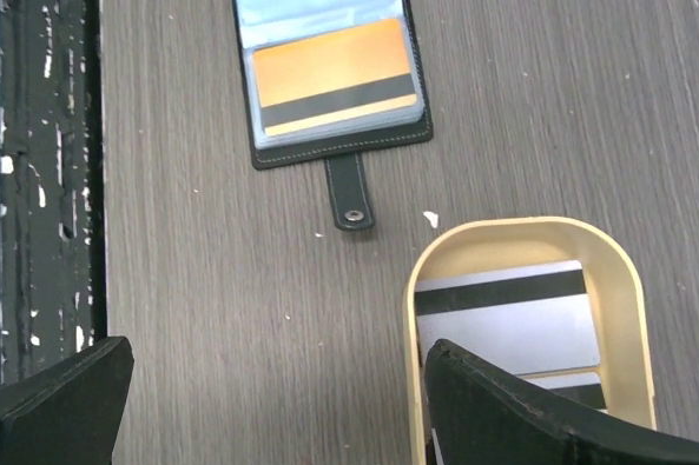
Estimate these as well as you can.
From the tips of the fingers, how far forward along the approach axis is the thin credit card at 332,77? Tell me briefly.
7.6in or so.
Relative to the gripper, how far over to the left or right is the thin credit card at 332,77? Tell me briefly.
Approximately 1.2in to the right.
